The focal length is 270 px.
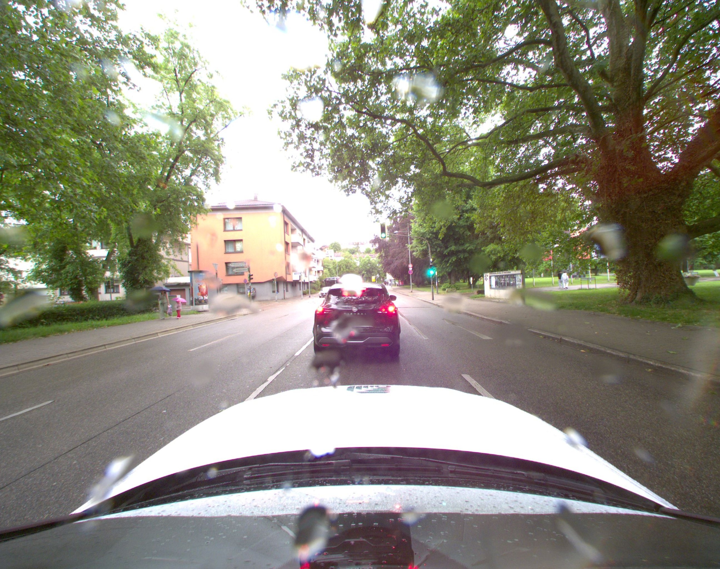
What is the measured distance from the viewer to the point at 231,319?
49.7 ft

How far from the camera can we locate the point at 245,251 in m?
33.7

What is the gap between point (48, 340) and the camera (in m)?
9.03

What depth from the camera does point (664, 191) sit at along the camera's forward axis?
9.04 metres

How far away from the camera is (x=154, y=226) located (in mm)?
17848

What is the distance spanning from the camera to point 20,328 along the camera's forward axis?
11.3 m

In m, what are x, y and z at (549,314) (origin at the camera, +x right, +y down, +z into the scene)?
(7.01, 1.17, 10.23)

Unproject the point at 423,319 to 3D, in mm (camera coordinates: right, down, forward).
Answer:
(2575, 1573, 11867)

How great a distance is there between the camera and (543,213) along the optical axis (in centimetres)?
1813

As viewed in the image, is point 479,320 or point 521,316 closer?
point 521,316

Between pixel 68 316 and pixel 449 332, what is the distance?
17765mm

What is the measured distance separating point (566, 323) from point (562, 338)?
1.73 meters

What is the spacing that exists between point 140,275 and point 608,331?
22.7m

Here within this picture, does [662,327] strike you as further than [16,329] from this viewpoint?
No

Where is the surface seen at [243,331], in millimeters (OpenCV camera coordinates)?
(-4556, 1785, 10071)

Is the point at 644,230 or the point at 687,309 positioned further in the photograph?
the point at 644,230

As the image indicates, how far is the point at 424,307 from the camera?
17538 mm

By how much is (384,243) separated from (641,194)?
5417 cm

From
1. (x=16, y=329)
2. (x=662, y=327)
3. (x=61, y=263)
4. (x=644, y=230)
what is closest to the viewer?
(x=662, y=327)

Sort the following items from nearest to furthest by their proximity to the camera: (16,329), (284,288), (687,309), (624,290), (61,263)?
(687,309)
(624,290)
(16,329)
(61,263)
(284,288)

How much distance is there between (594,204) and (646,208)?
1853 mm

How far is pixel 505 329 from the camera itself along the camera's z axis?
883 centimetres

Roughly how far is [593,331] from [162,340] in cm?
1311
